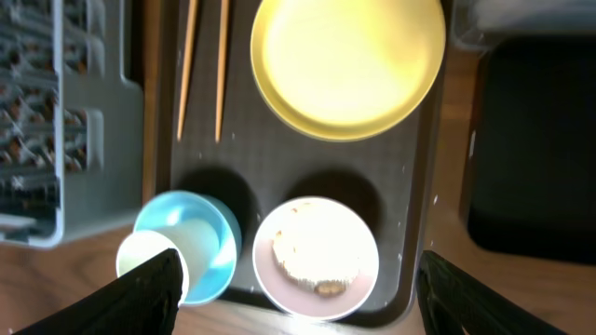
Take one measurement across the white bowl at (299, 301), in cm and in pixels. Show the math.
Physical size ~ 12.1 cm
Edge pixels: (254, 243), (377, 272)
Size in pixels = sqrt((377 - 254)**2 + (272 - 243)**2) = 126 px
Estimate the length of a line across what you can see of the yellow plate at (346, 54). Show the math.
Physical size ~ 17.8 cm
Edge pixels: (253, 70), (438, 70)
Size in pixels = 438 - 253 = 185 px
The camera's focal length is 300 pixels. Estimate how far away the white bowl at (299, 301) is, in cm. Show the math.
Depth = focal length * physical size / size in pixels = 300 * 12.1 / 126 = 28.8 cm
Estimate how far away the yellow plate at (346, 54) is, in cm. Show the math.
Depth = focal length * physical size / size in pixels = 300 * 17.8 / 185 = 28.9 cm
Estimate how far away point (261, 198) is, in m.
0.340
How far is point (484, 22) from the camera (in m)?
0.276
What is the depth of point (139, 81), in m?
0.357
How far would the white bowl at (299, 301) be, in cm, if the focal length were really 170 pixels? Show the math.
Depth = focal length * physical size / size in pixels = 170 * 12.1 / 126 = 16.3 cm
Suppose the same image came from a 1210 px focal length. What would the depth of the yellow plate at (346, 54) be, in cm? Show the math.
Depth = focal length * physical size / size in pixels = 1210 * 17.8 / 185 = 116.4 cm
